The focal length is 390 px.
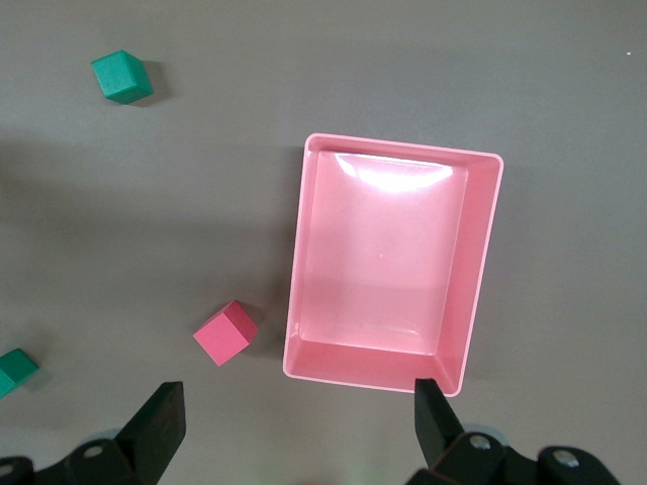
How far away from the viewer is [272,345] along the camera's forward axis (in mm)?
625

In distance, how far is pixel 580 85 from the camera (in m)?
0.534

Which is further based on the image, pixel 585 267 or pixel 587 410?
pixel 587 410

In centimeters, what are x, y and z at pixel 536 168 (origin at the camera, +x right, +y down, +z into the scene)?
(30.1, -10.9, 55.6)

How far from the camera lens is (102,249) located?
61.1 centimetres

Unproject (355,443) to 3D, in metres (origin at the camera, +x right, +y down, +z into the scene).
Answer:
(0.049, 0.331, 0.647)

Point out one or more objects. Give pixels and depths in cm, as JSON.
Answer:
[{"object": "pink bin", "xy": [480, 254], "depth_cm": 49.2}]

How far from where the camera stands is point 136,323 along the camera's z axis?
0.630 meters

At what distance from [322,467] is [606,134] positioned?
26.54 inches

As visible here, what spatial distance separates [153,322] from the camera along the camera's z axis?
0.628 m

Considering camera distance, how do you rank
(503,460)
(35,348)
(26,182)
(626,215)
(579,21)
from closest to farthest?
(503,460)
(579,21)
(626,215)
(26,182)
(35,348)

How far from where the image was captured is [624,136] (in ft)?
1.781

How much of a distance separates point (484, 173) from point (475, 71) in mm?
151

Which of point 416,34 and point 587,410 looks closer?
point 416,34

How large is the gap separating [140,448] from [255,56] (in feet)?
1.789

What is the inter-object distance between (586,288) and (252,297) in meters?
0.508

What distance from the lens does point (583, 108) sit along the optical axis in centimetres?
53.9

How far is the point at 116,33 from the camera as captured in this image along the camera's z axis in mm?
553
